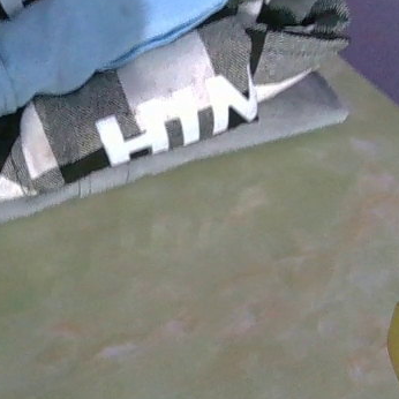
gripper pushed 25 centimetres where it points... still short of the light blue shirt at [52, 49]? No.
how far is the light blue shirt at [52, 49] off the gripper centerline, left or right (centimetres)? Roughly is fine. 4 centimetres to the left.
